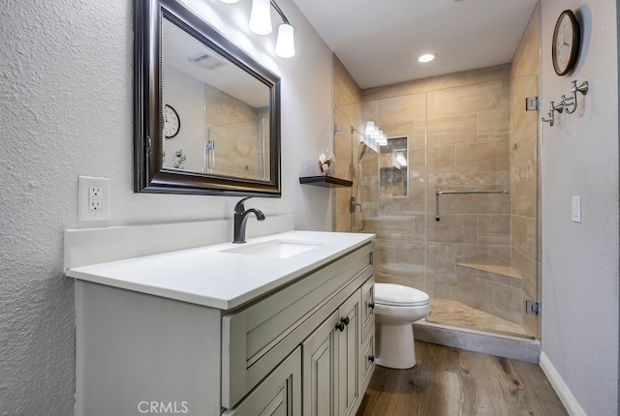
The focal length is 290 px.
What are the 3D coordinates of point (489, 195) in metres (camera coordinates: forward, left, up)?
(2.75, -1.68, 0.11)

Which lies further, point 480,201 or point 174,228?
point 480,201

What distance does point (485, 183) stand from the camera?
9.05 feet

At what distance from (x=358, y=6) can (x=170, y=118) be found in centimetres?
161

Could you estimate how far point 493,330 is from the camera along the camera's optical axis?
2127mm

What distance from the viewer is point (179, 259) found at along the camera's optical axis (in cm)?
90

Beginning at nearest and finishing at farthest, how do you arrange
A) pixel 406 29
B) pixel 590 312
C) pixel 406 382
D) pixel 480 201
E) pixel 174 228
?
1. pixel 174 228
2. pixel 590 312
3. pixel 406 382
4. pixel 406 29
5. pixel 480 201

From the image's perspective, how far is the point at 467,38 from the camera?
92.1 inches

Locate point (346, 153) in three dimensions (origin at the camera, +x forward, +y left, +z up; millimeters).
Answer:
(2836, -351, 528)

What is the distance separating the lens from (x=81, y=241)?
781mm

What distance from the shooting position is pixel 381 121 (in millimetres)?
3143

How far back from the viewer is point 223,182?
129 centimetres

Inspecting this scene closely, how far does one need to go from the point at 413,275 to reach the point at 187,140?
2.58 m

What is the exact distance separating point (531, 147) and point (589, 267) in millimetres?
1148

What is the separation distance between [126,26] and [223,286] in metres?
0.88

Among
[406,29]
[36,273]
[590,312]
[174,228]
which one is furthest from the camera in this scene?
[406,29]

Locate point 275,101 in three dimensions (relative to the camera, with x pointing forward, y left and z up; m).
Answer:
(1.68, 0.20, 0.61)

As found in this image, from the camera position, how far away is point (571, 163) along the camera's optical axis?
58.1 inches

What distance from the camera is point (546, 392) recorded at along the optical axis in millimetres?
1627

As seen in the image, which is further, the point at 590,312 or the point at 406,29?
the point at 406,29

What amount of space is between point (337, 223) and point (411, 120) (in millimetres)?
1371

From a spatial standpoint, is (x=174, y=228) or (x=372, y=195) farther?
(x=372, y=195)

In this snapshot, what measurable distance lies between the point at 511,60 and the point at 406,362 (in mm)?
2768
